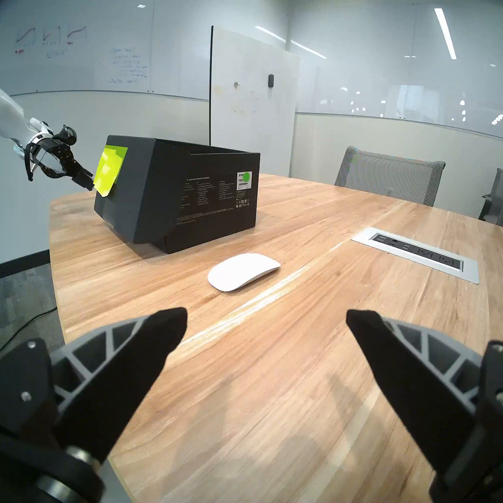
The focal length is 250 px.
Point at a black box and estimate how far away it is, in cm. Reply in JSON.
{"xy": [178, 196], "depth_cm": 37.4}
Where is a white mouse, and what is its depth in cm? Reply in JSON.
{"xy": [245, 268], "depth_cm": 34.1}
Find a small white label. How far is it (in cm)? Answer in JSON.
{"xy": [243, 175], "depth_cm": 46.6}
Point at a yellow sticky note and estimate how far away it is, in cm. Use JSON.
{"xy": [110, 163], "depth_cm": 41.9}
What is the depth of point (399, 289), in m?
0.346
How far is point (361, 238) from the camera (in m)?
0.520
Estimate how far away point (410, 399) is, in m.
0.065
